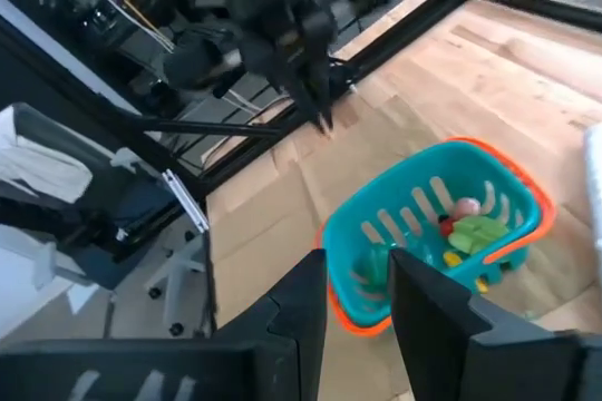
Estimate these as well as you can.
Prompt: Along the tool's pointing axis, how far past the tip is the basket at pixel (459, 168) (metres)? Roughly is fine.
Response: 0.33 metres

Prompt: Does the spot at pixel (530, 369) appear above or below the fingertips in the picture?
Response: below

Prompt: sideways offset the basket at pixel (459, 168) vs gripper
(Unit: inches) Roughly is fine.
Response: 6 inches right

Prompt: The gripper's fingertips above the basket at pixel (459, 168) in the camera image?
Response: no

